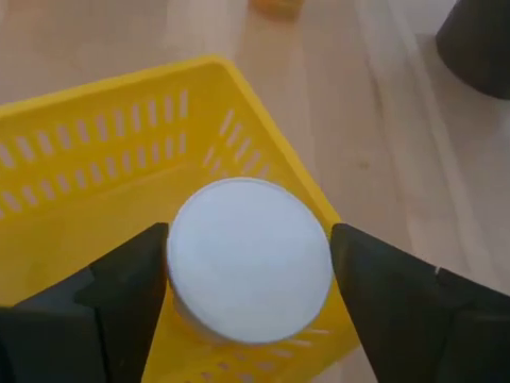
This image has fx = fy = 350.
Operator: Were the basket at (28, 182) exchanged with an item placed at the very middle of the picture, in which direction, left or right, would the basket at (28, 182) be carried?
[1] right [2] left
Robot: 1
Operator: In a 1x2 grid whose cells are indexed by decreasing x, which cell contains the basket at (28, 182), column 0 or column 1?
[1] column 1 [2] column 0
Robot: 1
